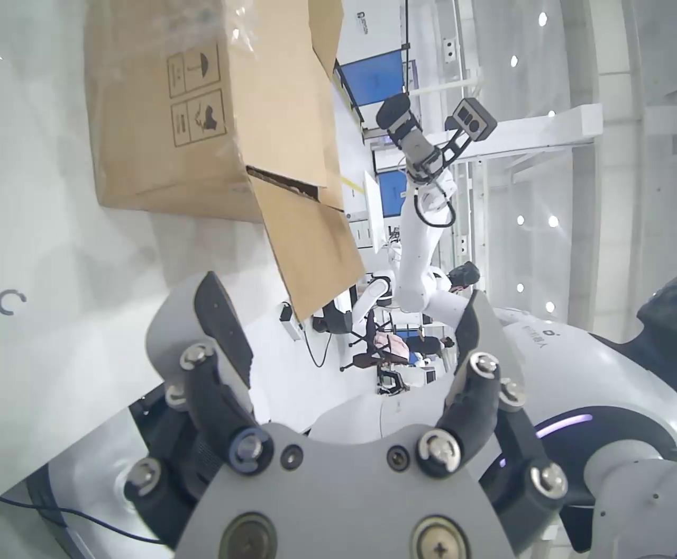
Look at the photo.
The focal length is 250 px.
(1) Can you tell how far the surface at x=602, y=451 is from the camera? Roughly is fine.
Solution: 0.28 meters
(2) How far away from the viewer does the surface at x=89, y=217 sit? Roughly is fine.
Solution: 0.22 meters
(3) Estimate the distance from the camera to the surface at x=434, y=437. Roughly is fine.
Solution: 0.06 meters
